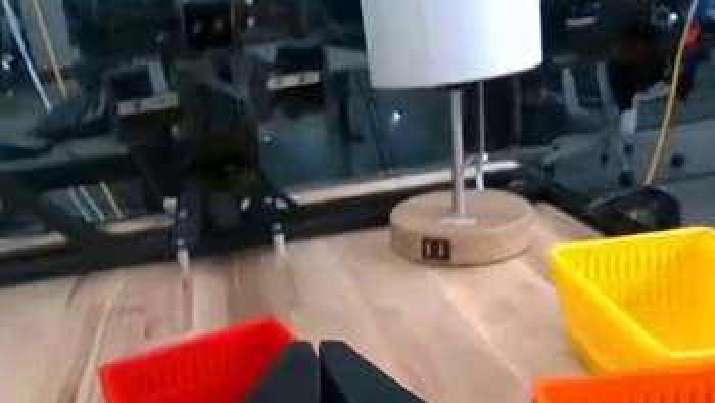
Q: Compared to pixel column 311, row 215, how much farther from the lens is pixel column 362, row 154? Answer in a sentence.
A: I'd say 317.8 cm.
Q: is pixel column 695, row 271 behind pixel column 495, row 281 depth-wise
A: Nope
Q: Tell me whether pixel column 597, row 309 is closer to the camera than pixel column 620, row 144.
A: Yep
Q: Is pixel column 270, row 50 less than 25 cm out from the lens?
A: Nope
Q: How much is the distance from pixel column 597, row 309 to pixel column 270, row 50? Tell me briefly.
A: Approximately 33.0 cm.
